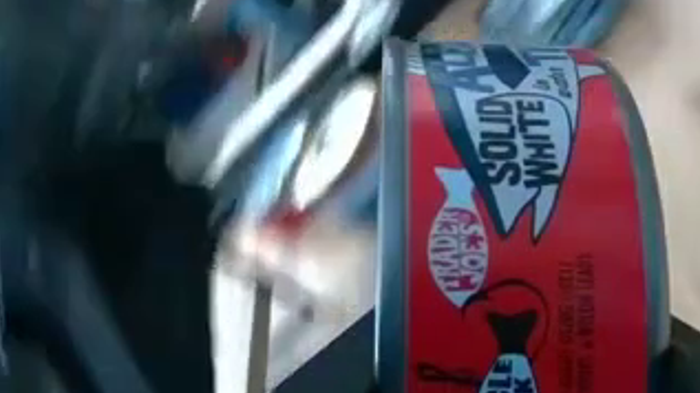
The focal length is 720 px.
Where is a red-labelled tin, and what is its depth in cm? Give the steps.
Pixel: (520, 299)
Endpoints: (378, 307), (667, 307)
Span in the image = 667 − 378 = 289 px
Physical span ≈ 3.3 cm
Depth = focal length × physical span / span in the image = 720 × 3.3 / 289 = 8.2 cm
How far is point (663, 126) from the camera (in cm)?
31.1
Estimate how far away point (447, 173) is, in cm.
8.2
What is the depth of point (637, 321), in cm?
8.1
